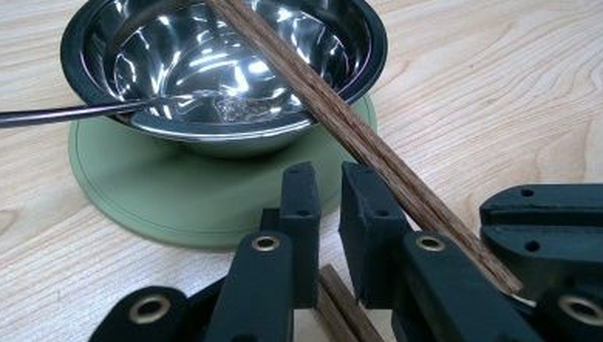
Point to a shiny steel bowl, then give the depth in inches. x=221, y=61, 7 inches
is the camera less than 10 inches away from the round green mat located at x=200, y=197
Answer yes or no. yes
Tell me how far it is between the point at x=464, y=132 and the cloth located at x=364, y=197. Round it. This photo doesn't show any cloth.
